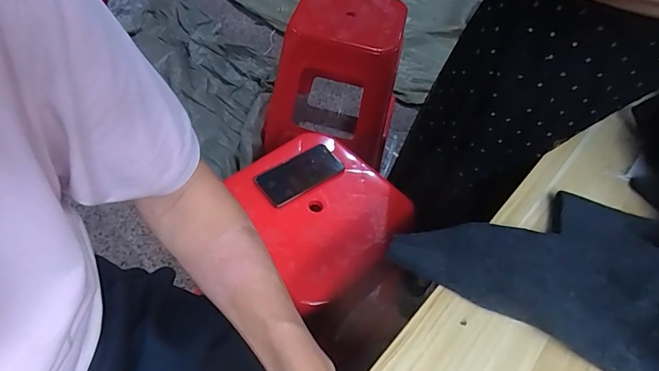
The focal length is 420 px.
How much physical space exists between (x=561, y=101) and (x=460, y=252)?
0.752 feet

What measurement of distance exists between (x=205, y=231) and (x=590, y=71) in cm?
45.5

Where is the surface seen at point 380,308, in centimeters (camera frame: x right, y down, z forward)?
(14.1, 34.7, 120.6)

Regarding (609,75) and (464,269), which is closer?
(464,269)

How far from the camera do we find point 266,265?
36.7cm

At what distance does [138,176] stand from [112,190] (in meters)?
0.032

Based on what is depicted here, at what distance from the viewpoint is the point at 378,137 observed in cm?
135.6

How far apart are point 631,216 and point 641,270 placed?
0.365 feet

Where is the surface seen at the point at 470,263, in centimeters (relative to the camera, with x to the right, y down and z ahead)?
(14.5, 8.1, 44.8)

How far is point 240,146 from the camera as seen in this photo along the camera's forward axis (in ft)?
4.367

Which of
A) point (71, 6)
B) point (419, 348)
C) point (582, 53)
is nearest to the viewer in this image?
point (71, 6)

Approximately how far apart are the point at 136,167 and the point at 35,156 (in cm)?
7.6

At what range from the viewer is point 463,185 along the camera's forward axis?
0.654 metres

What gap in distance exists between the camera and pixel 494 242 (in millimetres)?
468

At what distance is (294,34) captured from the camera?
3.606ft

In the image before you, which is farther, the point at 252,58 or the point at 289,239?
the point at 252,58

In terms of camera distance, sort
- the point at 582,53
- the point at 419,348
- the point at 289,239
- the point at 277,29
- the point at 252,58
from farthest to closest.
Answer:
the point at 277,29 → the point at 252,58 → the point at 289,239 → the point at 582,53 → the point at 419,348

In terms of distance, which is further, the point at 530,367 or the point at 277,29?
the point at 277,29

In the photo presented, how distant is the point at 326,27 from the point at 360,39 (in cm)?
9.2

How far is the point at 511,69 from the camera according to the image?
515 millimetres

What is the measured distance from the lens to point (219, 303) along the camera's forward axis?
35.9 centimetres

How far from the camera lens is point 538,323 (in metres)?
0.431

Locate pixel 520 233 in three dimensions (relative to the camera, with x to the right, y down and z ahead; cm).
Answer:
(21.1, 5.3, 48.3)
